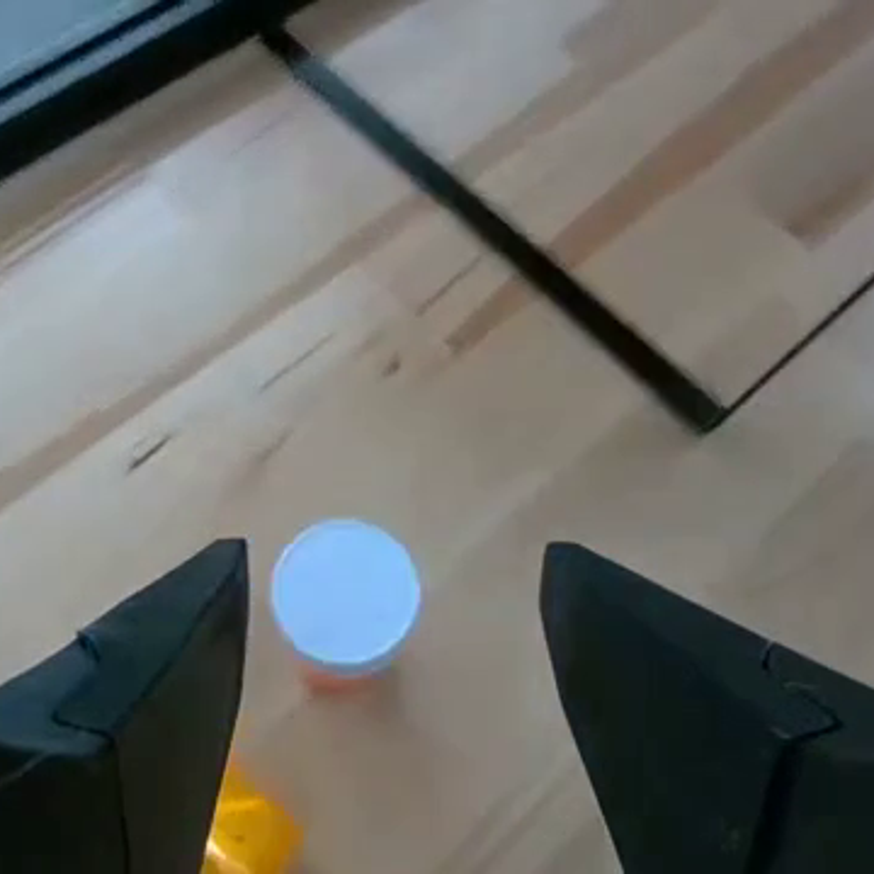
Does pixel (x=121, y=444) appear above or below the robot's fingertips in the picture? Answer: In the picture, pixel (x=121, y=444) is above the robot's fingertips.
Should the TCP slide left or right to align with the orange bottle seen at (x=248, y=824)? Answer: Confirmed: left.
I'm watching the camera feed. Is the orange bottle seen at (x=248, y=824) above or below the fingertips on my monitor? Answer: In the picture, the orange bottle seen at (x=248, y=824) is below the fingertips.
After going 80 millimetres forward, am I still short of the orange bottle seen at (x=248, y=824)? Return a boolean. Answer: False
